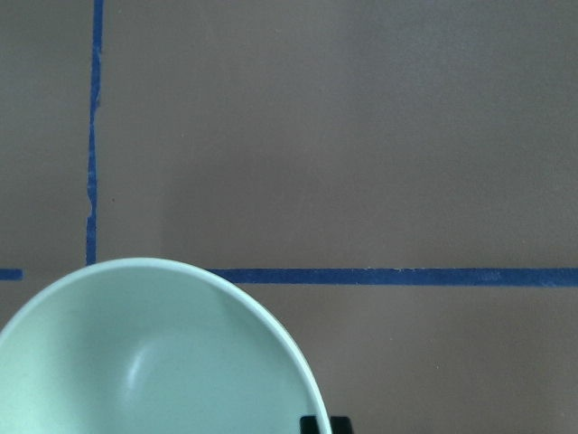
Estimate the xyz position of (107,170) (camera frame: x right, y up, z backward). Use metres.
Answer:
(-0.143, 0.035, -0.325)

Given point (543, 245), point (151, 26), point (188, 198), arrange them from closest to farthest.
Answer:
1. point (543, 245)
2. point (188, 198)
3. point (151, 26)

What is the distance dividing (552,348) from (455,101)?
0.146m

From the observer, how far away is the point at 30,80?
35.9 cm

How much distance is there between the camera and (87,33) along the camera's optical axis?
0.341 m

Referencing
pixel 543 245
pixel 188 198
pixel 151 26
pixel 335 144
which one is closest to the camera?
pixel 543 245

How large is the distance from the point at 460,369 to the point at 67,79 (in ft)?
1.185

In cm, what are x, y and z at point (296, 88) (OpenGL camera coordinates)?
(0.4, 8.5, -27.8)

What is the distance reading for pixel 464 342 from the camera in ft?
0.775

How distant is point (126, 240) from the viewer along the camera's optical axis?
1.033ft

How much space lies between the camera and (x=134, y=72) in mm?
323

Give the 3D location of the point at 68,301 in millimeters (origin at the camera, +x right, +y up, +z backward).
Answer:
(-95, -37, -178)

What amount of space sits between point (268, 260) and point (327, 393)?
0.090 meters

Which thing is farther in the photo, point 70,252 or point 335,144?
point 70,252

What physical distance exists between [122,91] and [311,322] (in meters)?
0.226

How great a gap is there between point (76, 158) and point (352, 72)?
0.228 metres

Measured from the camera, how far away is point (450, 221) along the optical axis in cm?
24.2

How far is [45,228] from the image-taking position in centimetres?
34.2

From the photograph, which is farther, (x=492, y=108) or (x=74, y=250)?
(x=74, y=250)

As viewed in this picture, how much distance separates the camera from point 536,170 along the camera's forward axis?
0.754 feet

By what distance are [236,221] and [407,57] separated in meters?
0.152

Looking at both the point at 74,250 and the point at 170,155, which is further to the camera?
the point at 74,250

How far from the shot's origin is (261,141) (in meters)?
0.284
